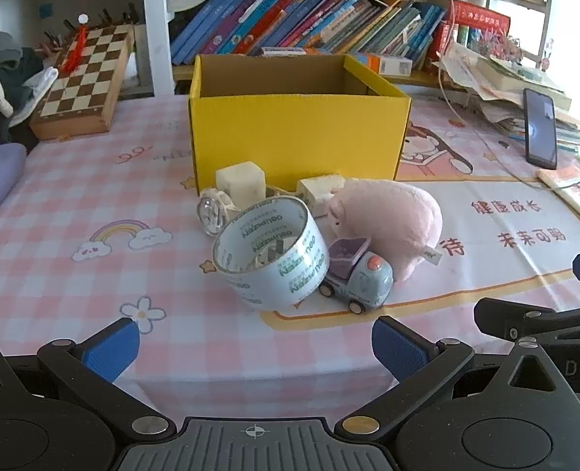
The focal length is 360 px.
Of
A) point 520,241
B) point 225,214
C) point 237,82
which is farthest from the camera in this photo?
point 237,82

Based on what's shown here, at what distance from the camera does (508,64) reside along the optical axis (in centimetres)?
62.7

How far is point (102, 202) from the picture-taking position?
0.380 metres

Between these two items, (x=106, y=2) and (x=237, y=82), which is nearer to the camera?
(x=237, y=82)

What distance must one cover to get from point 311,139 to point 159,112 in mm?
355

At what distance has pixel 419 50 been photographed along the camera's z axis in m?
0.752

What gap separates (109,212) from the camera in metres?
0.367

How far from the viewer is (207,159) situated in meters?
0.364

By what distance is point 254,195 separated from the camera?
1.160ft

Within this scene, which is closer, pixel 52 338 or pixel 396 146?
pixel 52 338

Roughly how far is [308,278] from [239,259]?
0.237ft

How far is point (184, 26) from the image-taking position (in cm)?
65.6

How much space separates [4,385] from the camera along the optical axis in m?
0.058

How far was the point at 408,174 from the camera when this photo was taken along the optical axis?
0.468 m

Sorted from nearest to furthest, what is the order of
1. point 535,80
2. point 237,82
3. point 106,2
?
1. point 237,82
2. point 535,80
3. point 106,2

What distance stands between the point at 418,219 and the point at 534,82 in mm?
587

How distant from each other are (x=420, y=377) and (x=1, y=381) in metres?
0.101

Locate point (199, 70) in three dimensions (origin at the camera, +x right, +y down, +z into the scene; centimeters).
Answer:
(-12.1, -23.0, 45.0)

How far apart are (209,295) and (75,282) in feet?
0.425

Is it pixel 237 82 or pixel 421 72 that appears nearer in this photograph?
pixel 237 82

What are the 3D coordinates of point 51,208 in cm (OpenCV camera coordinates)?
(-28.8, -3.3, 36.6)

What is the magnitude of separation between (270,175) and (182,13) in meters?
0.522

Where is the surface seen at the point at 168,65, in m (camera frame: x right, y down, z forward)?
(-0.233, -0.336, 0.621)
